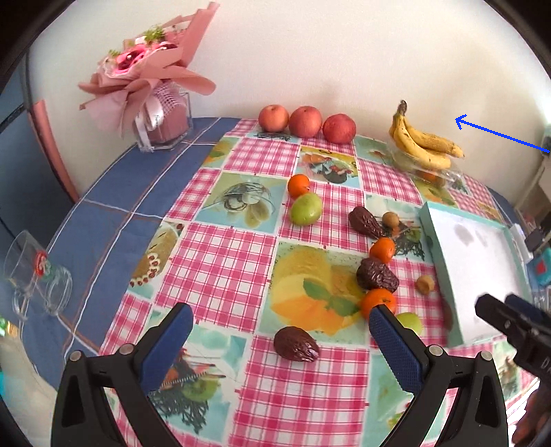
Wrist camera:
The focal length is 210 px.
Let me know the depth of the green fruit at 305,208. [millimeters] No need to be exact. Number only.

257

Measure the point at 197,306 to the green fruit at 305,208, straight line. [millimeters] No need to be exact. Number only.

171

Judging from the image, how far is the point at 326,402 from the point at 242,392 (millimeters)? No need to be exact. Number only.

79

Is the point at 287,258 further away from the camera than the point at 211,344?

yep

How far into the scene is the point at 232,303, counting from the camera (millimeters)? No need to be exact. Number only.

213

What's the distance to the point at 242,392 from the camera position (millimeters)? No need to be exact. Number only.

157

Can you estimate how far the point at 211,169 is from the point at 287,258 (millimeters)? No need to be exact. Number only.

221

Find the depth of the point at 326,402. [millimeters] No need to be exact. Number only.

153

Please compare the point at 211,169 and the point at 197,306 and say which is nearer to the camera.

point at 197,306

